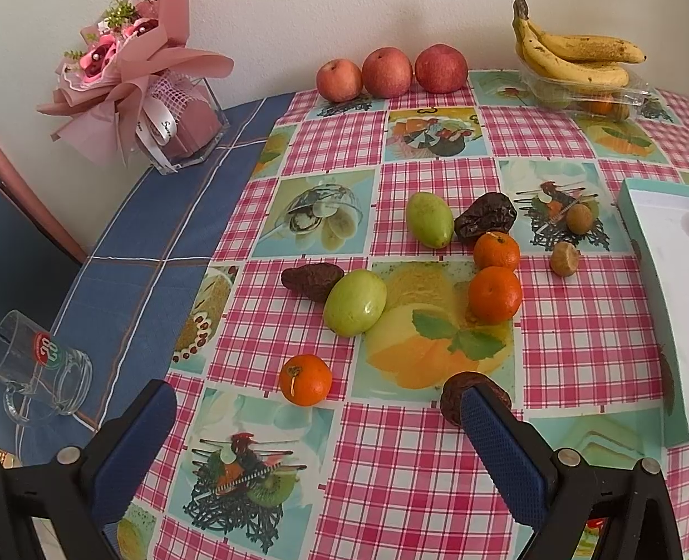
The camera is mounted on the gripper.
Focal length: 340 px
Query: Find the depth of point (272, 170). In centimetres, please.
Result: 40.9 centimetres
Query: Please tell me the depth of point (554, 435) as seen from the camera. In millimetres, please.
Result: 174 millimetres
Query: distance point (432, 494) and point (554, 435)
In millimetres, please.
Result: 87 millimetres
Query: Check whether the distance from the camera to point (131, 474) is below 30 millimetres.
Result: No
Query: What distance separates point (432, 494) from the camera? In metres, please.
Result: 0.176 metres
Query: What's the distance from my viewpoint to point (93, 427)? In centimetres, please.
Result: 26.0 centimetres
